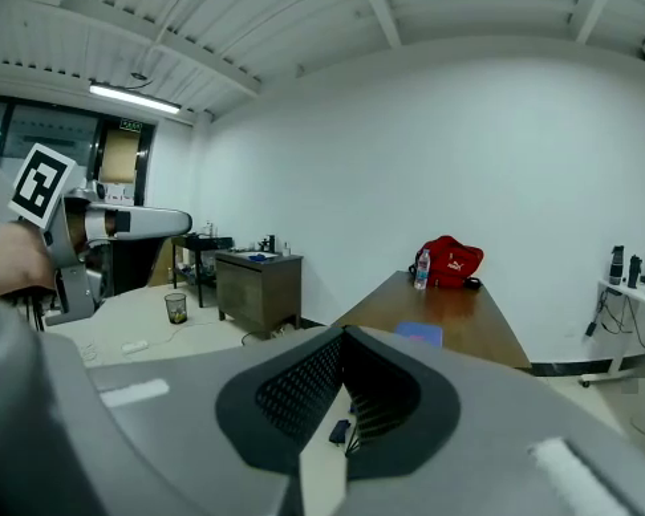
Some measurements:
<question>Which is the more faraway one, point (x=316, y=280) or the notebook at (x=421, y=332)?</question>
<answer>point (x=316, y=280)</answer>
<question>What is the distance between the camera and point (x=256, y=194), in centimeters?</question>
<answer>around 214.9 cm</answer>
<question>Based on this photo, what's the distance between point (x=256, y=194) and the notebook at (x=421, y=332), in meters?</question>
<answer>around 2.114 m</answer>
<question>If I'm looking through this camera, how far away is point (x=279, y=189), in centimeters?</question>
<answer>around 195.5 cm</answer>
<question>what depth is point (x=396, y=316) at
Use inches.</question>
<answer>around 27.6 in</answer>
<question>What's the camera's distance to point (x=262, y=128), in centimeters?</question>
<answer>around 204.0 cm</answer>
